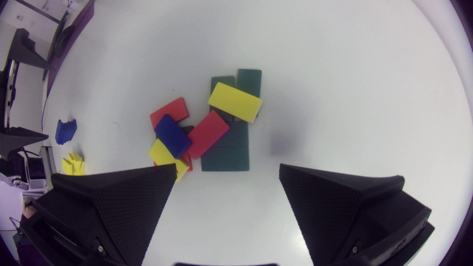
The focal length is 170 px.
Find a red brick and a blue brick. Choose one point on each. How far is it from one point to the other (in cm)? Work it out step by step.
Red brick: pixel (208, 133), depth ≈ 14.0 cm
Blue brick: pixel (172, 135), depth ≈ 14.5 cm
Offset across the image ≈ 3.3 cm
Depth offset = 14.5 - 14.0 = 0.5 cm
Straight-line distance = √(offset across the image² + depth offset²) = √(3.3² + 0.5²) = 3.3 cm
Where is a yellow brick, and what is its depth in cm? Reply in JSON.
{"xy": [234, 102], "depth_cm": 13.7}
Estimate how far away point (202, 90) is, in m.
0.158
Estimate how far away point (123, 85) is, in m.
0.188
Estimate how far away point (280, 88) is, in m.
0.142
